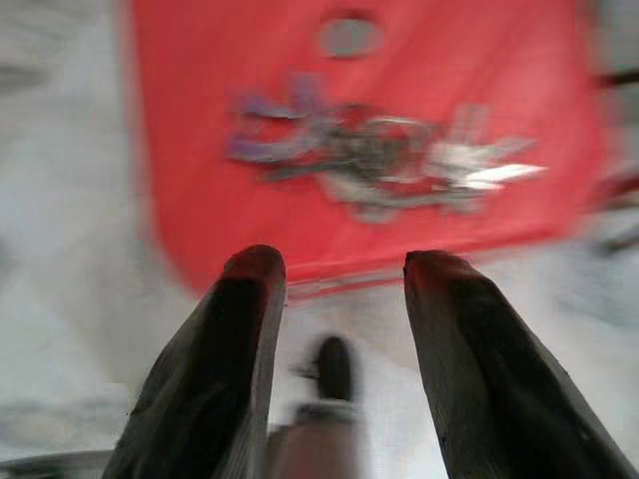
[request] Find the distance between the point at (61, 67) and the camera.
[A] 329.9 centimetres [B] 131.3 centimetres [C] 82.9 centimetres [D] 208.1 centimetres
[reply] C
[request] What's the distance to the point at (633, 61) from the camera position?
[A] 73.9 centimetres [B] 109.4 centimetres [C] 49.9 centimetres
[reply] A
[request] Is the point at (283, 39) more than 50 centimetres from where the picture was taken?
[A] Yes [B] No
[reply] B
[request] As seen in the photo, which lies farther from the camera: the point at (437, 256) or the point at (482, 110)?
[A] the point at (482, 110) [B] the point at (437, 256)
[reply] A
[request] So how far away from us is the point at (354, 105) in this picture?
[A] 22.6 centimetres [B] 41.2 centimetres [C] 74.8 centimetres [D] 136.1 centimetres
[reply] A
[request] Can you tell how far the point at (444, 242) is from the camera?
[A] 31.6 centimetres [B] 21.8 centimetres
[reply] B
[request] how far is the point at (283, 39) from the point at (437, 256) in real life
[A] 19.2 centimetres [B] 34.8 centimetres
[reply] A
